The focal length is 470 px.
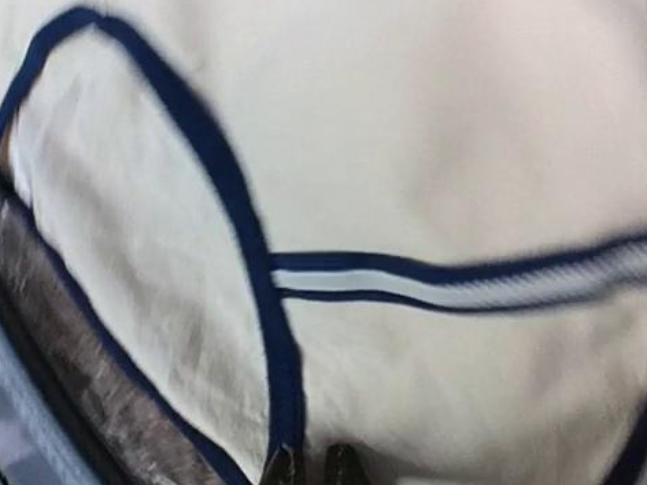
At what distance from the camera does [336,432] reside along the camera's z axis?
3.68 inches

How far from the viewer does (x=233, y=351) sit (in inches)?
4.10

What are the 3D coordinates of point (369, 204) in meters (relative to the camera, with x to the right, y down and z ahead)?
(0.007, -0.006, 0.075)

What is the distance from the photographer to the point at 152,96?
96mm

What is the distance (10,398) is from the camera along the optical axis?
25.2 centimetres

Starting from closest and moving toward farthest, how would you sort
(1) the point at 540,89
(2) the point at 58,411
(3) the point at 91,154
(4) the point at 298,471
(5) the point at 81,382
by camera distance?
(1) the point at 540,89 < (4) the point at 298,471 < (3) the point at 91,154 < (5) the point at 81,382 < (2) the point at 58,411

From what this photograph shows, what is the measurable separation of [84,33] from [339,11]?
7.7 centimetres

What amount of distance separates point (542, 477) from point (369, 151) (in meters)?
0.06

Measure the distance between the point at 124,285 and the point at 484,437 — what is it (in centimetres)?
9.9

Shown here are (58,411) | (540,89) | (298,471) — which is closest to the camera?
(540,89)

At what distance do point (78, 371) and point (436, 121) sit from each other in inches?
6.44

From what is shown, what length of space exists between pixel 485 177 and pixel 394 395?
43 millimetres

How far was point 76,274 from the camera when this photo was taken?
139 mm

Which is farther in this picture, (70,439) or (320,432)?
(70,439)

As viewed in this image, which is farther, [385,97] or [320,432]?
[320,432]

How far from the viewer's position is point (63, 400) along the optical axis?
186 millimetres

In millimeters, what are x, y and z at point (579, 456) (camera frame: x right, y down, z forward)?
(43, 36, 65)

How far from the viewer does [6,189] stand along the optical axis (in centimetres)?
15.8

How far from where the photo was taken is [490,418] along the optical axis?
0.07 m

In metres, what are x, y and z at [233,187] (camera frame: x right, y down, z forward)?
(-0.017, -0.011, 0.090)

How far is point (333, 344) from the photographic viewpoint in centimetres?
8.7

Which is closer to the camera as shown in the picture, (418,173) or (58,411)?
(418,173)
